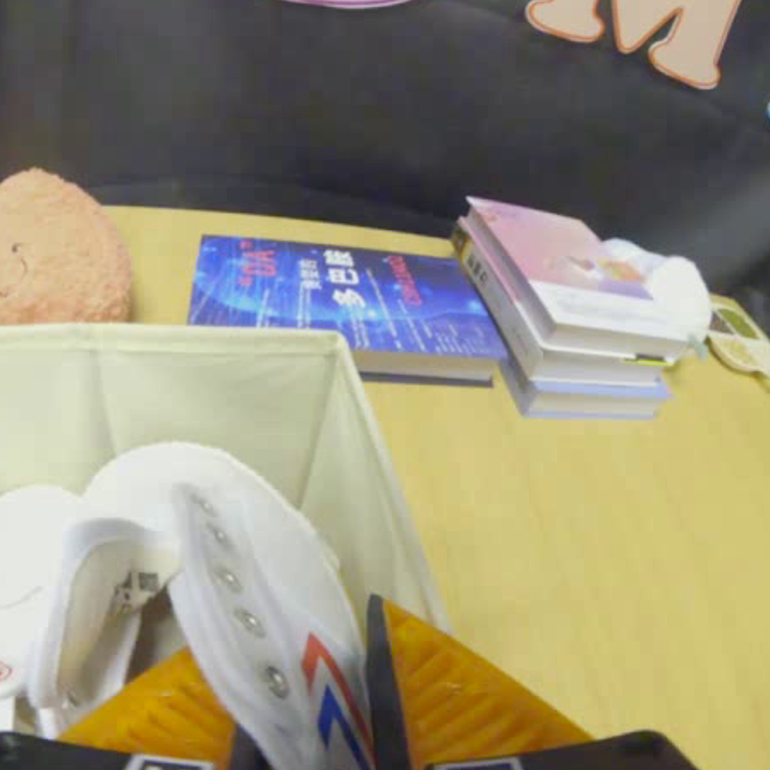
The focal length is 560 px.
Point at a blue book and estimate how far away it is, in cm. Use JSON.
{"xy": [394, 299], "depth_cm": 47.9}
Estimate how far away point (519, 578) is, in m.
0.34
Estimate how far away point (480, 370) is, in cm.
46.2
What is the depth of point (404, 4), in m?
0.51
